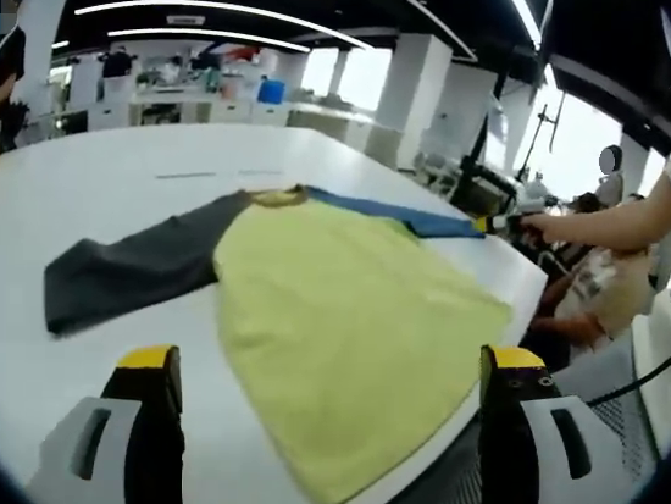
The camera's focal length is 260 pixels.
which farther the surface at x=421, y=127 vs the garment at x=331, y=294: surface at x=421, y=127
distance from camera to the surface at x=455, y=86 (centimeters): 386.6
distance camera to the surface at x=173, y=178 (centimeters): 41.5
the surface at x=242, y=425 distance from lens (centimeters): 14.4
